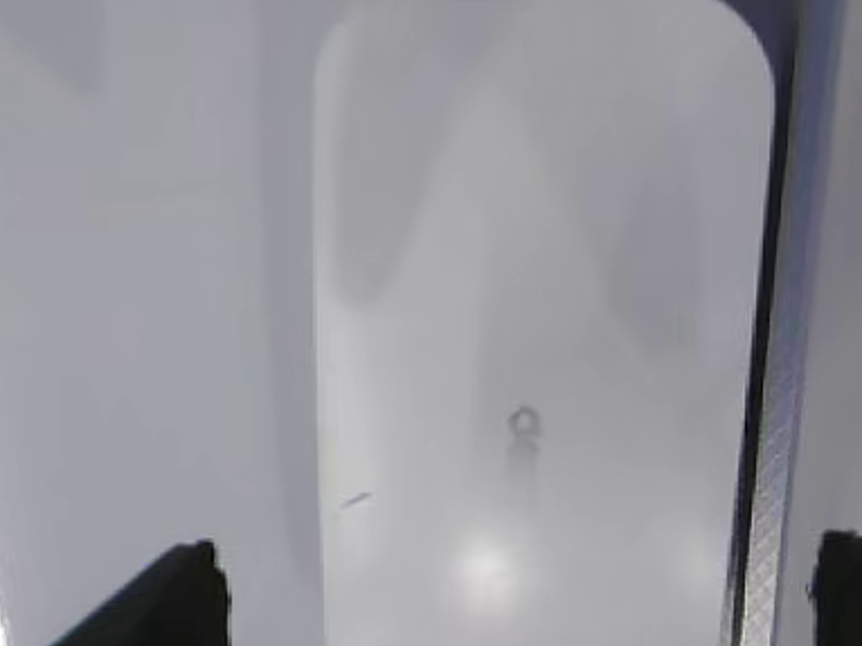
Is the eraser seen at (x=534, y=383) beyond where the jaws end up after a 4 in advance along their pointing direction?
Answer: No.
